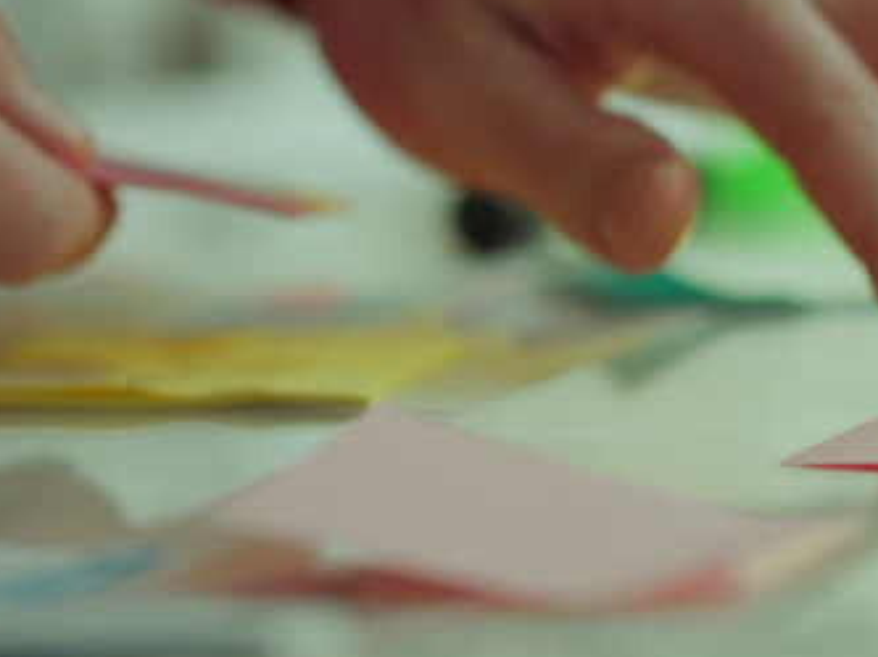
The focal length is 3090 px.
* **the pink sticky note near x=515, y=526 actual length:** 8.3 cm
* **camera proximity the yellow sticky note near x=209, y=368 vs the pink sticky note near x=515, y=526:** The pink sticky note
